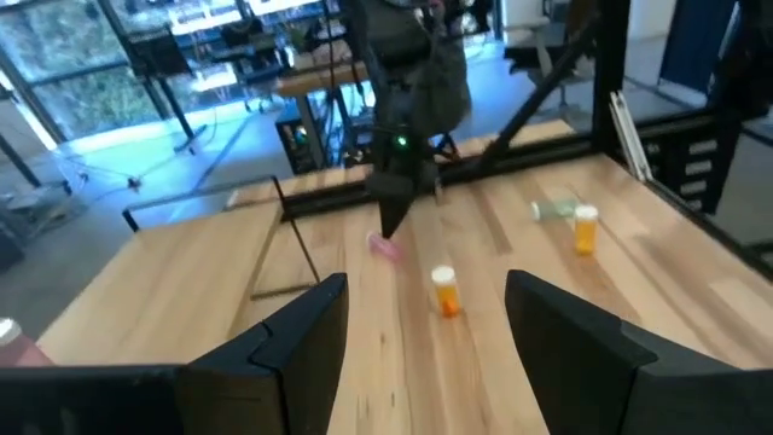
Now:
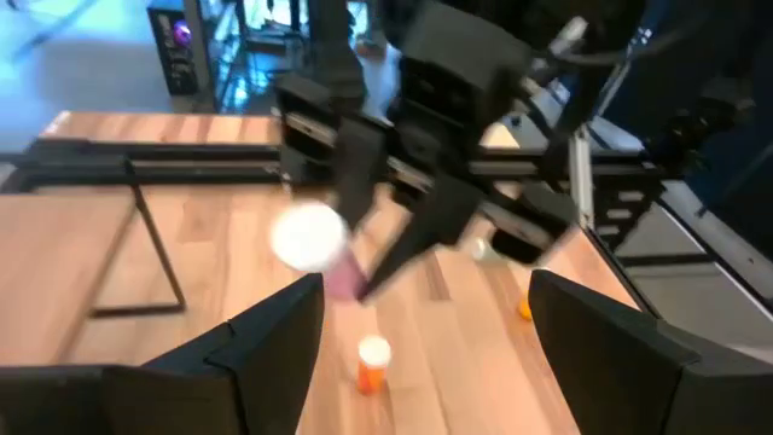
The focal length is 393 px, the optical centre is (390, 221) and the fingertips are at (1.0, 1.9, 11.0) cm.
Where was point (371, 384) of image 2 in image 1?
[451, 310]
